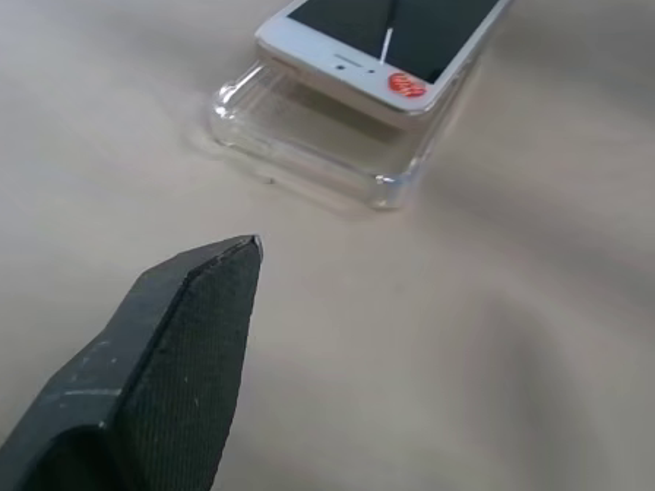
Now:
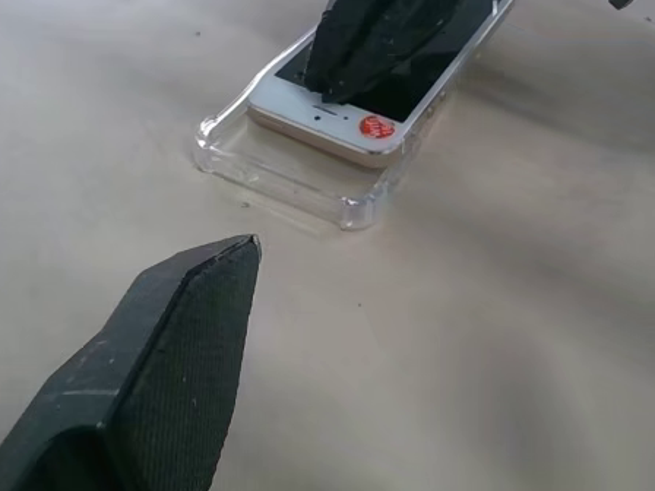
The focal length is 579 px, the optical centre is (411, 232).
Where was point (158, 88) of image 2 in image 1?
[168, 49]
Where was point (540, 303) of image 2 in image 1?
[579, 281]
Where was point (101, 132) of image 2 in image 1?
[109, 94]
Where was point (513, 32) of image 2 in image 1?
[529, 6]
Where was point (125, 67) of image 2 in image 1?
[130, 26]
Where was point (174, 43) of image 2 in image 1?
[182, 2]
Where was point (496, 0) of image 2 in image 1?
out of view
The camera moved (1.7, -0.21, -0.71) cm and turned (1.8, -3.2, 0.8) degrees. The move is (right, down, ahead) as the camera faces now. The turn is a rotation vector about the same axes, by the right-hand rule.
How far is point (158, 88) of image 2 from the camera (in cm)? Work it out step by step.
Match in image 1: (168, 49)
Lens distortion: small
Corrected for the turn = (168, 49) rotated by (-1.8, 3.2, -0.8) degrees = (205, 76)
Parallax in x = 205 - 158 = 47 px
Pixels from centre = 205 - 411 = -206 px
Depth = (focal length * move right - pixels from centre * move ahead) / parallax = (579 * 1.7 - (-206) * (-0.71)) / 47 = (984.3 - 146.26) / 47 = 838.04 / 47 = 17.8 cm
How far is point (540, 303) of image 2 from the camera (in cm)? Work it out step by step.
Match in image 1: (579, 281)
Lens distortion: small
Corrected for the turn = (579, 281) rotated by (-1.8, 3.2, -0.8) degrees = (616, 298)
Parallax in x = 616 - 540 = 76 px
Pixels from centre = 616 - 411 = 205 px
Depth = (focal length * move right - pixels from centre * move ahead) / parallax = (579 * 1.7 - 205 * (-0.71)) / 76 = (984.3 - (-145.55)) / 76 = 1129.85 / 76 = 14.9 cm
